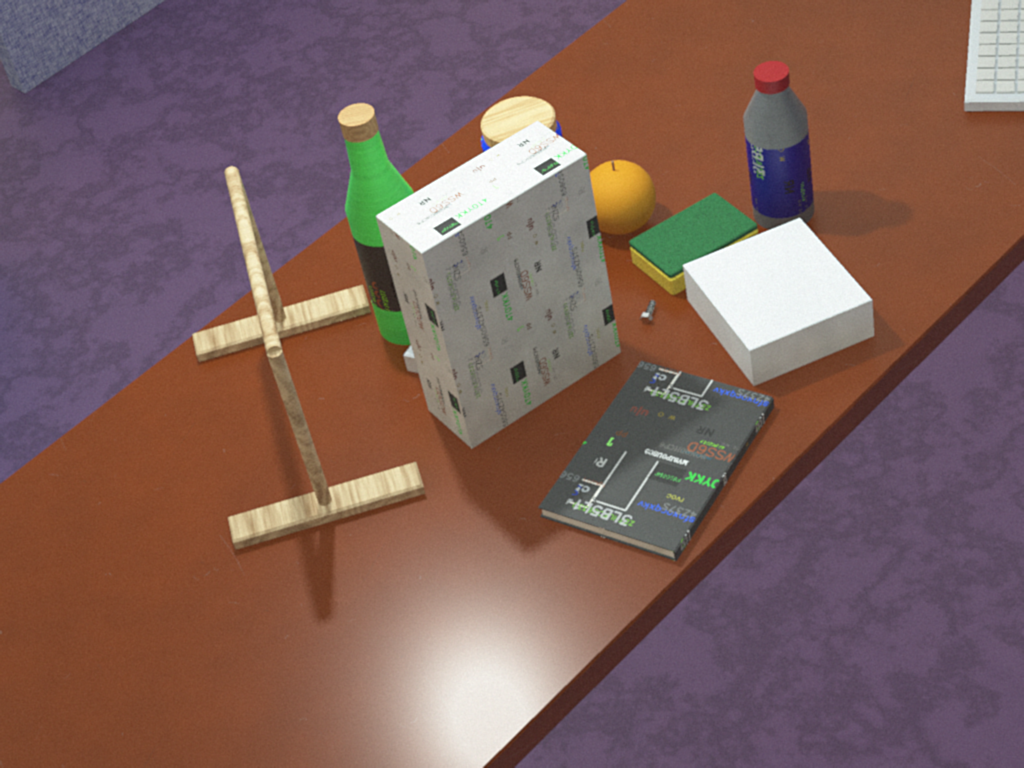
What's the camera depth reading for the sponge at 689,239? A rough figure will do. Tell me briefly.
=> About 6 feet.
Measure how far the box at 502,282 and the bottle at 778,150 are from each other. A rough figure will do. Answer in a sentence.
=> They're about 1 foot apart.
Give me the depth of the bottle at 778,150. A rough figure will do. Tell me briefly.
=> 6 feet from the camera.
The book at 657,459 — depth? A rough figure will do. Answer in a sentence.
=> Its depth is about 5 feet.
